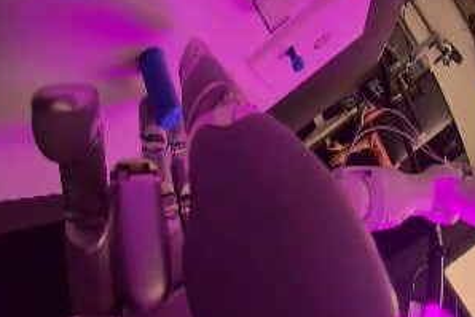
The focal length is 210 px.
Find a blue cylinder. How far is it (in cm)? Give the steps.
Position in the image: (166, 109)
Edges: (148, 48), (171, 128)
Size in the image = √((171 - 148)² + (128 - 48)²) = 83 px
True size ≈ 4.4 cm
Distance from the camera = focal length · true size / size in the image = 210 · 4.4 / 83 = 11.1 cm
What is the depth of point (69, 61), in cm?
9.6
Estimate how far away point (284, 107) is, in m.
0.40
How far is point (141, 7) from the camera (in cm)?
10.0
